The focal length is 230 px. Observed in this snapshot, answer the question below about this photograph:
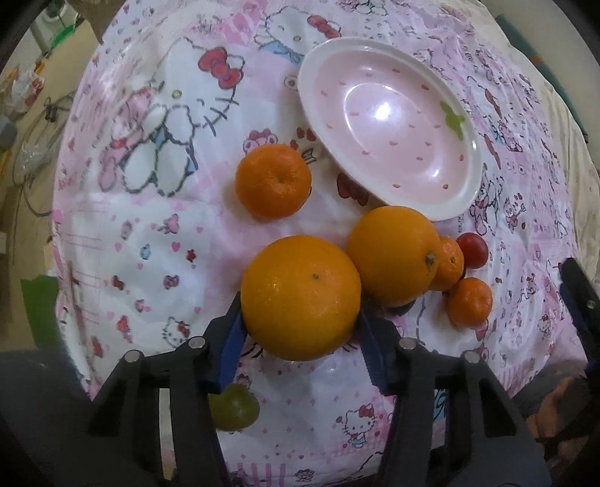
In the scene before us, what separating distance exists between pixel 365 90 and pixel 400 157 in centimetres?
7.6

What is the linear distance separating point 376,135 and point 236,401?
22.0 cm

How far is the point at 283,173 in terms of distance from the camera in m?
0.121

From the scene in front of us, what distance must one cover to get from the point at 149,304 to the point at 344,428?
0.148 metres

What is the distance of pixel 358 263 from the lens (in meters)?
0.122

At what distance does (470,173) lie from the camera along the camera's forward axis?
0.178 metres

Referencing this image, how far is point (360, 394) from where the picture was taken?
0.128 meters

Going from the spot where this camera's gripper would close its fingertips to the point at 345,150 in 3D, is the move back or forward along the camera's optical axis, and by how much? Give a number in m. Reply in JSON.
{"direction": "forward", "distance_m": 0.033}

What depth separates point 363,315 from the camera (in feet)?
0.305

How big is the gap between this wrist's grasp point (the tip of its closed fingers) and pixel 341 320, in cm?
4.4

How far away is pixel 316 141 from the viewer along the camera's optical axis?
0.520 feet

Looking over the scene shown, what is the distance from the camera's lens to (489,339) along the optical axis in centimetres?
15.6

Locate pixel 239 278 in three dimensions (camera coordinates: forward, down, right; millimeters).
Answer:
(130, 22, -36)

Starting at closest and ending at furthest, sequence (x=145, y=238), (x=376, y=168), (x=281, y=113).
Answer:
(x=145, y=238)
(x=281, y=113)
(x=376, y=168)

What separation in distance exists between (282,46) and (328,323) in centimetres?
23.8

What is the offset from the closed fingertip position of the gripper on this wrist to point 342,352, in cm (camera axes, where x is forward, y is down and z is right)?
(0.8, 3.9, 2.8)

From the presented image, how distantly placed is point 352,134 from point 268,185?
101 millimetres

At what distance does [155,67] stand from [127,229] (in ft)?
0.429

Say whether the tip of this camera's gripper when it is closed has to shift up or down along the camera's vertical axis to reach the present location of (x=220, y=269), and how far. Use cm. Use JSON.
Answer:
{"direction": "up", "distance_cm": 1.8}

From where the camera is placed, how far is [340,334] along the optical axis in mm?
91

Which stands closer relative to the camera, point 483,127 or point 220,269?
point 220,269

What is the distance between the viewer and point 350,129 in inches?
6.89

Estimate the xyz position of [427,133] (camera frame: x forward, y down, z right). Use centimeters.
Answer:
(19.7, -11.2, 13.2)

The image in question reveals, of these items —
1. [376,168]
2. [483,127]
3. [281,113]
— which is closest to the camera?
[281,113]

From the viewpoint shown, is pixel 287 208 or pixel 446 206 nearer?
pixel 287 208

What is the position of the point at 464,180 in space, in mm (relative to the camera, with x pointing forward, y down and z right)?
(178, -58, 158)

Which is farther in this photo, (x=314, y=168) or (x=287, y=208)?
(x=314, y=168)
